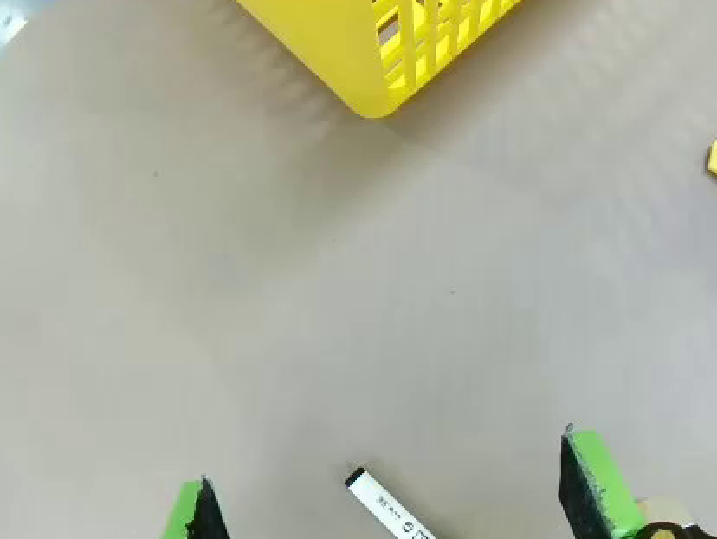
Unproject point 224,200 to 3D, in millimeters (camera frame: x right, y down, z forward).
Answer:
(-60, -31, 275)

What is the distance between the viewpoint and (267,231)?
0.269 meters

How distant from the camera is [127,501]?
0.263m

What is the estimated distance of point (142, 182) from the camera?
28.3 cm

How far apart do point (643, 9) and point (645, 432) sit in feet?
0.627

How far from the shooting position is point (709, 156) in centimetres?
24.1

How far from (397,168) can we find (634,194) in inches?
4.03

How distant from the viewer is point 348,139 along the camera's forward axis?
0.883 ft

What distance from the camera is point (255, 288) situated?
26.6 centimetres

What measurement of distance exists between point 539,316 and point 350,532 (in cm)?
11.9

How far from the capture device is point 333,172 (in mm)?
268

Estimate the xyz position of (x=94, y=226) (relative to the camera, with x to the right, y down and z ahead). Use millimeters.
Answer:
(-128, -21, 284)

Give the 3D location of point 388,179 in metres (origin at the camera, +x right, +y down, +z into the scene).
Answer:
(0.013, -0.038, 0.264)

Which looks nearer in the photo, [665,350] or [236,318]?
[665,350]

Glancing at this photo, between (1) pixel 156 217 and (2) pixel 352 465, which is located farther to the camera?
(1) pixel 156 217

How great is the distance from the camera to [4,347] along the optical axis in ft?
0.931

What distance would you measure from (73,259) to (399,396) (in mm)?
169

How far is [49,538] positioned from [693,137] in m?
0.359

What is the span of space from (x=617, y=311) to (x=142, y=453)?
0.709 feet

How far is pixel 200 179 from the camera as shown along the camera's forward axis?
0.278 m

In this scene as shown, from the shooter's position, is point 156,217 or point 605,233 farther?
point 156,217
